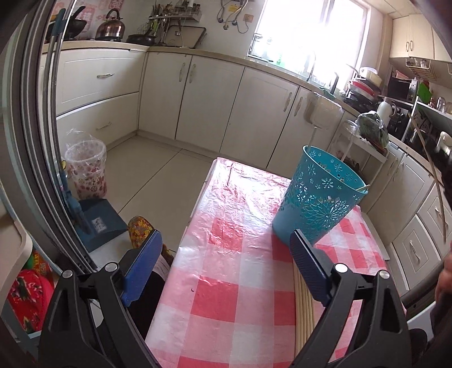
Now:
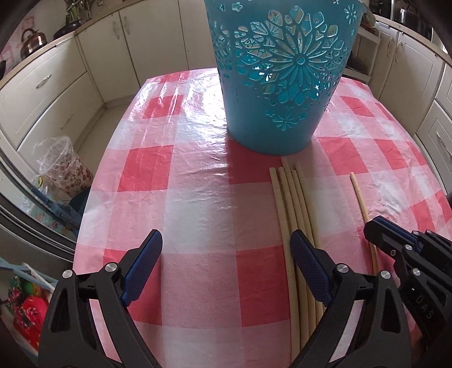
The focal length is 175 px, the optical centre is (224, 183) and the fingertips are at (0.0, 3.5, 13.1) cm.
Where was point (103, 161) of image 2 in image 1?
[195, 217]
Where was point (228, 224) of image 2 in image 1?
[271, 278]
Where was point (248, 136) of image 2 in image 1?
[286, 236]
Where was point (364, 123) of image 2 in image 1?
[346, 238]
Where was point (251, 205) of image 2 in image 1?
[282, 271]
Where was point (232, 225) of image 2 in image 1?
[273, 279]
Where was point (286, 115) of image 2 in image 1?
[310, 234]
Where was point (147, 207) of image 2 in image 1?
[229, 259]
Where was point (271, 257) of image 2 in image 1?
[289, 296]
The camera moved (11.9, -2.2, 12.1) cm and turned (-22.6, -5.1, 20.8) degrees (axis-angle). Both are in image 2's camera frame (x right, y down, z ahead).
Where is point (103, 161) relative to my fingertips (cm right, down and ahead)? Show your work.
Same point in image 1: (195, 217)
Lens distortion: too large to triangulate
Depth ≈ 16.6 cm
Right of the camera ≈ -14.2 cm
Down from the camera ≈ -2.6 cm
From the fingertips = (right, down, depth) - fingertips = (-14.2, -2.6, 16.6) - (0.0, 3.5, 13.1) = (-14.2, -6.1, 3.5) cm
Between the fingers? no
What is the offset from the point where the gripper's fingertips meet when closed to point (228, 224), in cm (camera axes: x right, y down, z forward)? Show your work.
Same point in image 1: (271, 278)
Lens distortion: too large to triangulate
Depth ≈ 13.1 cm
Right of the camera = (x - centre x) × depth / focal length = (228 - 224) × 13.1 / 175 = 0.3 cm
Down from the camera = (y - centre y) × depth / focal length = (224 - 183) × 13.1 / 175 = 3.1 cm
From the fingertips = (right, down, depth) - fingertips = (0.3, 3.1, 13.1) - (0.0, 3.5, 13.1) = (0.3, -0.4, 0.0) cm
Between the fingers? yes
